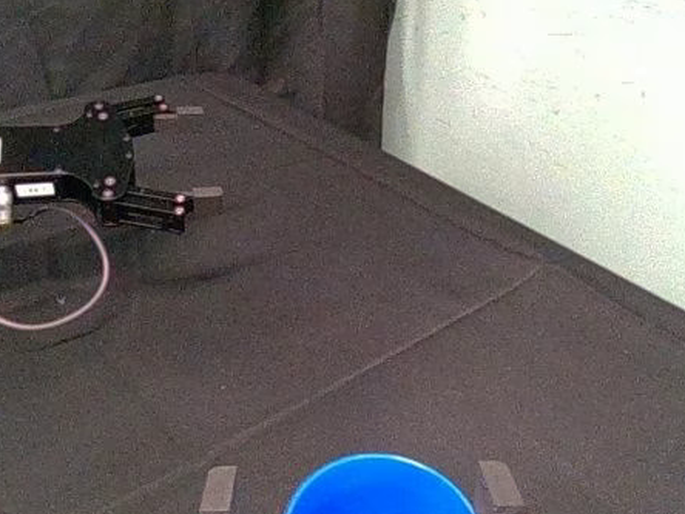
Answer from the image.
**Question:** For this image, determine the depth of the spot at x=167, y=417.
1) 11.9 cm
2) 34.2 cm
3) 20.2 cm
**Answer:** 2

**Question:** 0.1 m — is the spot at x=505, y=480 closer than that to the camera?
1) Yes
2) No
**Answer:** 2

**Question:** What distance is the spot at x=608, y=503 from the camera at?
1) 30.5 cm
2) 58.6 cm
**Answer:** 1

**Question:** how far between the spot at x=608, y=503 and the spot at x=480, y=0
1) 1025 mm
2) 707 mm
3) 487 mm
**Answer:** 2

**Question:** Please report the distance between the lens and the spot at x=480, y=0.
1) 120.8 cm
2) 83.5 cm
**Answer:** 2

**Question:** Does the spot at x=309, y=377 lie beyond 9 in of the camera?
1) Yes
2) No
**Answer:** 1

